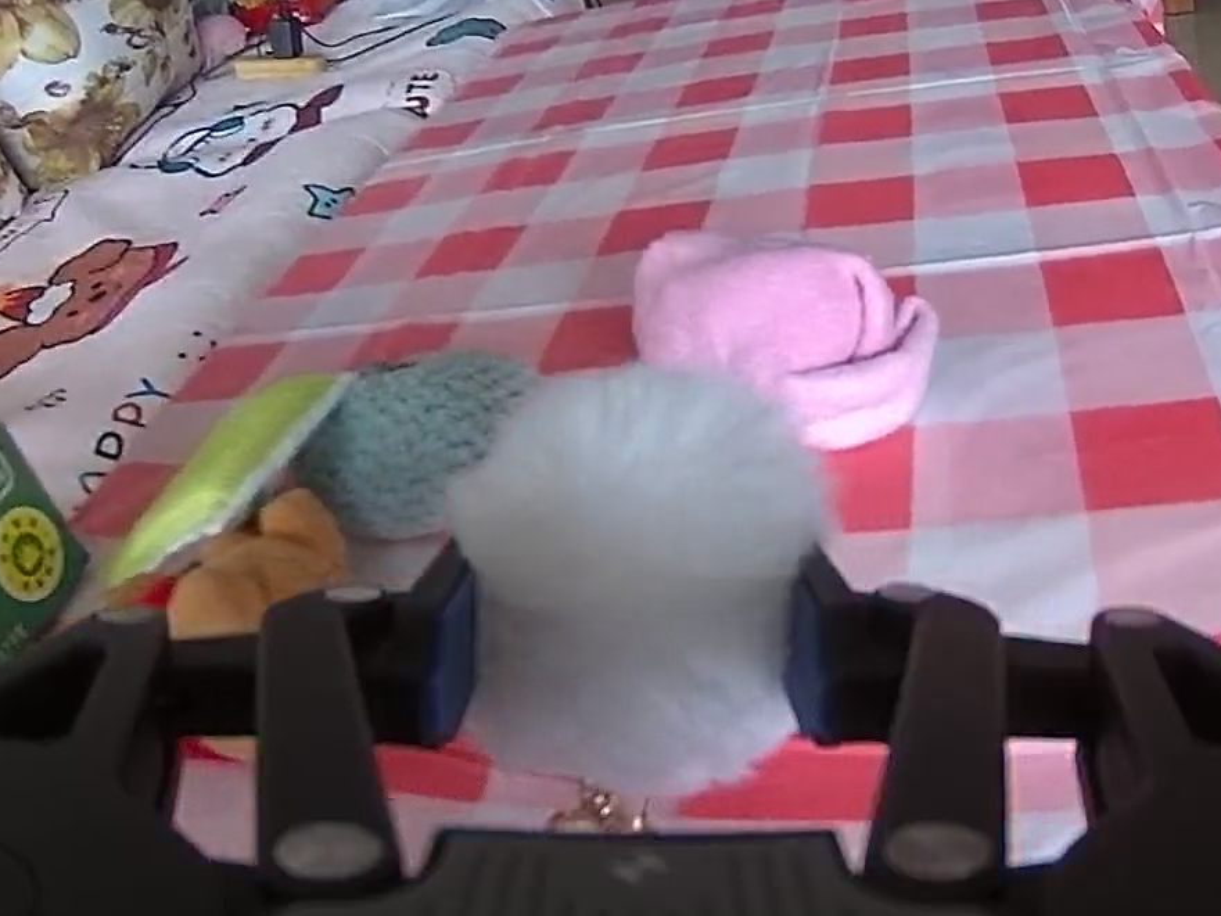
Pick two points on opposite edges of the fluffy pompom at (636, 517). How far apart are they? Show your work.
Actual size ~ 5.6 cm
Edges: (597, 784), (659, 370)
Size in the image = sqrt((659 - 597)**2 + (784 - 370)**2) = 419 px
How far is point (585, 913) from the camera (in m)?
0.051
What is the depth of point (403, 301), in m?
0.562
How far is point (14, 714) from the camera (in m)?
0.070
